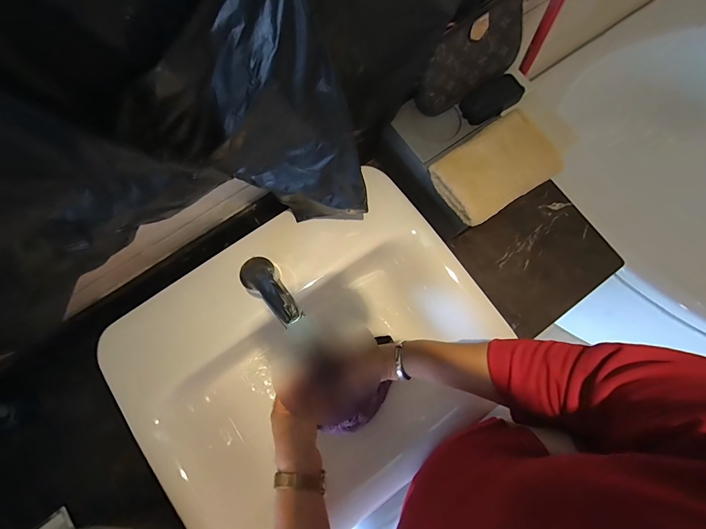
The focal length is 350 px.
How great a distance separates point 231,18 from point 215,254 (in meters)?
0.401

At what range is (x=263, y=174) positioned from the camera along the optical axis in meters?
0.449

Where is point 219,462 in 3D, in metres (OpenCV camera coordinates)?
(-0.198, 0.293, 0.522)

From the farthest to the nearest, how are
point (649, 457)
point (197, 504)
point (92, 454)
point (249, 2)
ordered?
point (92, 454) → point (197, 504) → point (249, 2) → point (649, 457)

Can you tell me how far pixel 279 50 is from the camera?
281 millimetres

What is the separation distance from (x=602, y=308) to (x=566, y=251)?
23.17 inches

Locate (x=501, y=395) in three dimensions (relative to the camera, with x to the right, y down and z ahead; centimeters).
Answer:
(17.0, 15.1, 41.1)

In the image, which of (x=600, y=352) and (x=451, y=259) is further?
(x=451, y=259)

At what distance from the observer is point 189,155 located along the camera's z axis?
0.359m

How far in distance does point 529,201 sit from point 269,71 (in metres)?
0.597

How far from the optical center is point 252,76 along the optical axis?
0.977 feet

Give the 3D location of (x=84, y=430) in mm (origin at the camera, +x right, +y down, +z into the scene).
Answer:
(-431, 268, 560)

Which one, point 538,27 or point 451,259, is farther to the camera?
point 538,27

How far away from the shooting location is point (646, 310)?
3.384 feet

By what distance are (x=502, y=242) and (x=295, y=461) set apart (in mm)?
533

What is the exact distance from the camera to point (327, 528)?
0.391m

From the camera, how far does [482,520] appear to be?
254 mm

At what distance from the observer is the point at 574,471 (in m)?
0.234

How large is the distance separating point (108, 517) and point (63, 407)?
0.604 feet

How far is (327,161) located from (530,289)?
1.580 ft

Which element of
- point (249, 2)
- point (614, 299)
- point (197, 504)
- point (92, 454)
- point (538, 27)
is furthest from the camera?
point (614, 299)

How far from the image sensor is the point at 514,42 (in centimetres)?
58.8

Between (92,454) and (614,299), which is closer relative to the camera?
(92,454)
